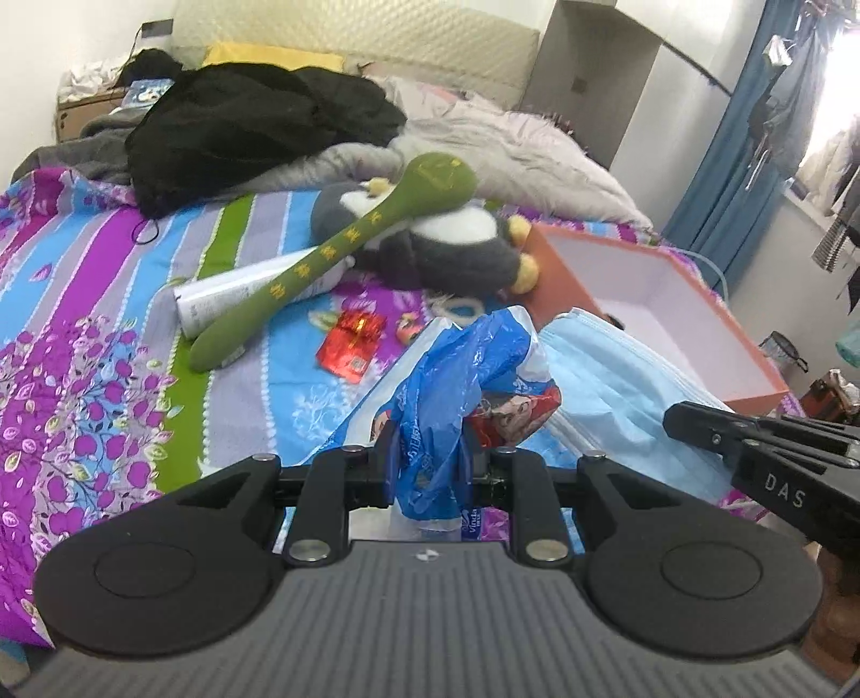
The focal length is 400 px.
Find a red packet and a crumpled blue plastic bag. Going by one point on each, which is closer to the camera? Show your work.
Red packet: at (352, 343), depth: about 43.9 cm
Crumpled blue plastic bag: at (457, 370), depth: about 16.9 cm
Comparison: 16.9 < 43.9
Closer to the camera: crumpled blue plastic bag
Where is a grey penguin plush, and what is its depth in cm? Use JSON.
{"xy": [441, 241], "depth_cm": 50.5}
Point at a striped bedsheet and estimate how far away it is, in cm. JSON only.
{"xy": [97, 300], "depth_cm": 37.7}
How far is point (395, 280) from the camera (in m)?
0.526
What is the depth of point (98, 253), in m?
0.431
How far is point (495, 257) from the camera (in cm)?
50.0
